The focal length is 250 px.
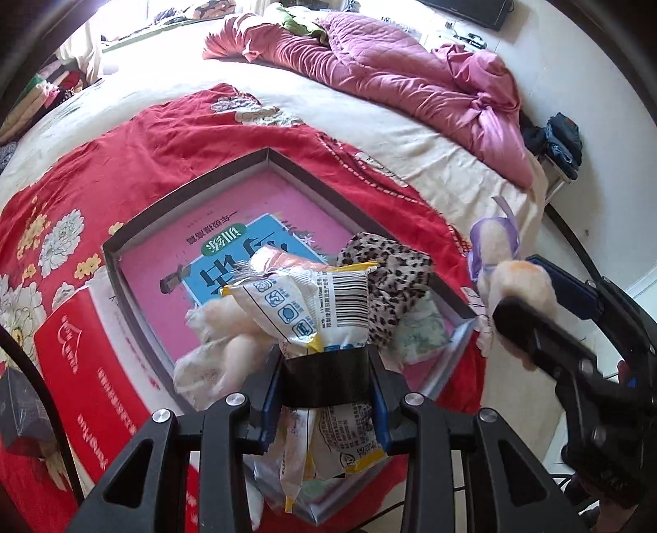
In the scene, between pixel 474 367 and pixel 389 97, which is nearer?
pixel 474 367

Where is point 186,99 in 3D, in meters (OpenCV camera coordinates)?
(-0.306, -0.412, 0.374)

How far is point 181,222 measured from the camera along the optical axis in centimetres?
22.9

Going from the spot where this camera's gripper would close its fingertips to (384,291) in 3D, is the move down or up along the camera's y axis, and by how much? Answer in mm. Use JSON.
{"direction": "up", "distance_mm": 31}

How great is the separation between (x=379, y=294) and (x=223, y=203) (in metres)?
0.194

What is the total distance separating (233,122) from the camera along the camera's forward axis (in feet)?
1.123

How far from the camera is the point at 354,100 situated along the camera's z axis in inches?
18.66

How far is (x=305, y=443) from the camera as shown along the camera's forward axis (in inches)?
3.56

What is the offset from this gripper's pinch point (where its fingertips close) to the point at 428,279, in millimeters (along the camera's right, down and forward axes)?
(77, -40, 48)

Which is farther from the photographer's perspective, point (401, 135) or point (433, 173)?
point (401, 135)

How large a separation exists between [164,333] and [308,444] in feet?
0.527

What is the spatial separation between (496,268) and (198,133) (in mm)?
401

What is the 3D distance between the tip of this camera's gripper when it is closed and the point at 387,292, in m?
0.067

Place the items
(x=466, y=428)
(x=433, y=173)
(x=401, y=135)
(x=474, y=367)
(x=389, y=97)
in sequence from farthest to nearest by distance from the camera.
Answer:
(x=389, y=97)
(x=401, y=135)
(x=433, y=173)
(x=474, y=367)
(x=466, y=428)

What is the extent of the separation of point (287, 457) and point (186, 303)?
159 mm

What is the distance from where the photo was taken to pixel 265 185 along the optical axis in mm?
272

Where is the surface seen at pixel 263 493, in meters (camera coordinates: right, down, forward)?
(-0.040, 0.132, 0.118)

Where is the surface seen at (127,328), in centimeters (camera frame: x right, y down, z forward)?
(-15.0, 3.1, 14.5)

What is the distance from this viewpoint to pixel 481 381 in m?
0.229

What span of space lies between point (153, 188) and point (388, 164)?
1.099 feet

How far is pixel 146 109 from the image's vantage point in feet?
1.099

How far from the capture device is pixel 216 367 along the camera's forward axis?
0.330 feet

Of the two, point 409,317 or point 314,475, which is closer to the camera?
point 314,475

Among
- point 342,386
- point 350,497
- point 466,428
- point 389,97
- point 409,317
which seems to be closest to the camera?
point 466,428

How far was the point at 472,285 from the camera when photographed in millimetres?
256

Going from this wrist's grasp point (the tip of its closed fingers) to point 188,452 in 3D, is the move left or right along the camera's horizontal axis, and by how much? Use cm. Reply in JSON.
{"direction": "left", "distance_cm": 4.7}

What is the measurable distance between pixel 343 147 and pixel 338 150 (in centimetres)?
2.5
